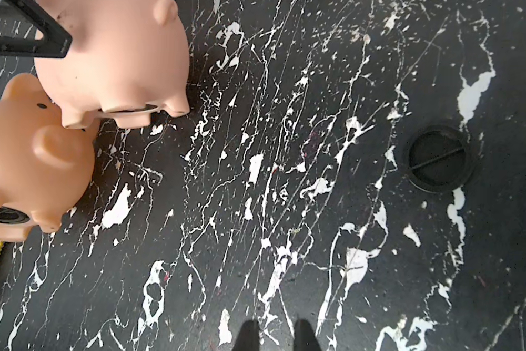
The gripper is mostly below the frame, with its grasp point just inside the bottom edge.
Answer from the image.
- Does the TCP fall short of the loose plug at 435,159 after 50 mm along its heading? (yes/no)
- yes
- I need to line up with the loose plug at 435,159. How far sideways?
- right 86 mm
